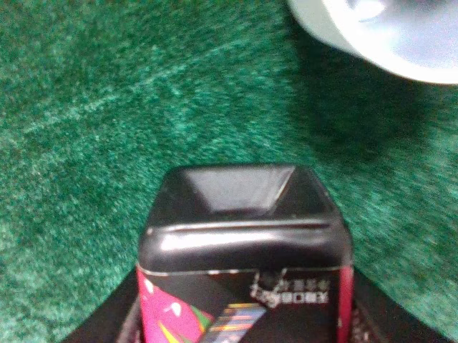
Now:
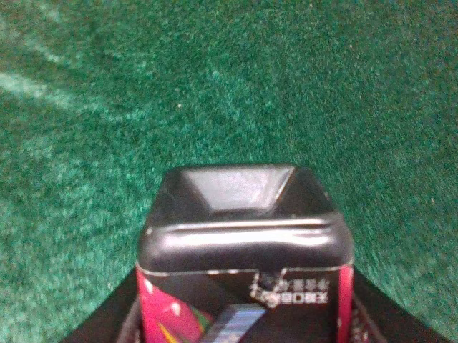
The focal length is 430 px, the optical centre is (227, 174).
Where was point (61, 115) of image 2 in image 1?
out of view
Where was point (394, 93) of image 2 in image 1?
out of view
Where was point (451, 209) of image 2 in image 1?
out of view
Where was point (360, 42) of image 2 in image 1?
out of view
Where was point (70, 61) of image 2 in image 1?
out of view
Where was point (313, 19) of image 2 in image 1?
out of view
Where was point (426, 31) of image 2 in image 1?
out of view
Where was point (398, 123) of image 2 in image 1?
out of view
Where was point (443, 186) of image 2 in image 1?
out of view
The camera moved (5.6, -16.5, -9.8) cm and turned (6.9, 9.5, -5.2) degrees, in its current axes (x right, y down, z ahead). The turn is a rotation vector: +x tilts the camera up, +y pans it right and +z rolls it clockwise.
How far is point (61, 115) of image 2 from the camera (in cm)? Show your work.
Match in image 1: out of view, so can't triangulate
Depth by eye ≈ 26.4 cm
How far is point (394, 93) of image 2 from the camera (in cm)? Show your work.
Match in image 1: out of view, so can't triangulate
Depth by eye ≈ 28.8 cm
